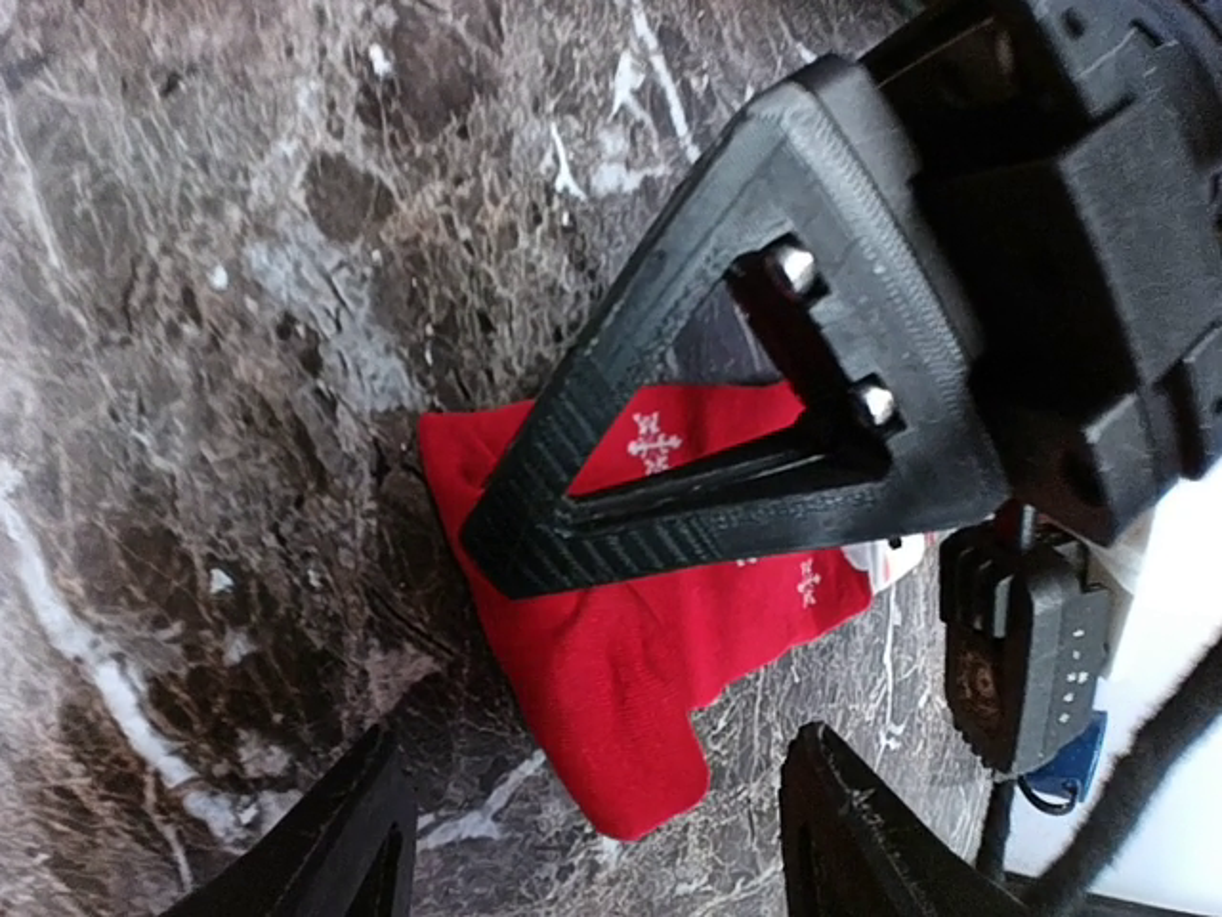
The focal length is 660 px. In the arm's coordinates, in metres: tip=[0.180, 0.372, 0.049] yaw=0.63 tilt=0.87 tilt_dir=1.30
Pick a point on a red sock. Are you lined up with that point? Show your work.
Red sock: at (608, 667)
Where the gripper would land, going straight down: (560, 774)
Gap right in the image ~ 0.008 m
Gap up in the image ~ 0.018 m
Image right, in the arm's axes = (cos(yaw), sin(yaw)) = (cos(0.63), sin(0.63)) = (0.808, 0.589)
Image up, in the arm's axes = (-sin(yaw), cos(yaw)) = (-0.589, 0.808)
Move = gap right * image right + gap up * image up = 0.008 * (0.808, 0.589) + 0.018 * (-0.589, 0.808) = (-0.004, 0.019) m
Target = tip + move = (0.180, 0.372) + (-0.004, 0.019) = (0.176, 0.391) m
Distance to move = sqrt((-0.004)**2 + 0.019**2) = 0.019 m
Lined up (within 0.02 m)? 0.019 < 0.02, so yes
